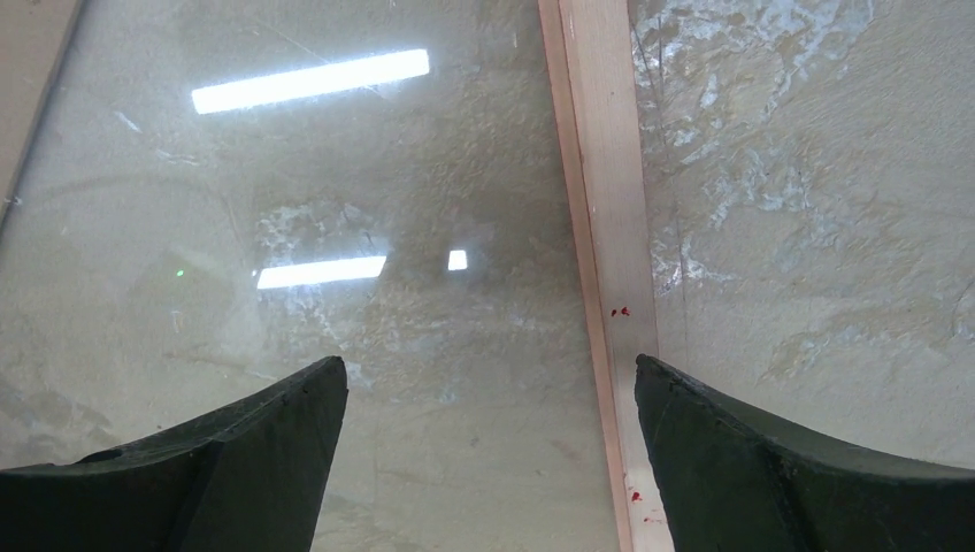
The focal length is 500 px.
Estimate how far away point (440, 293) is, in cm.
17.7
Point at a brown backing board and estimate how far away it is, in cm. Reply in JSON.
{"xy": [583, 25], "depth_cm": 14.1}
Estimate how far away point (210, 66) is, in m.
0.152
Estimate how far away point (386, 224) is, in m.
0.168
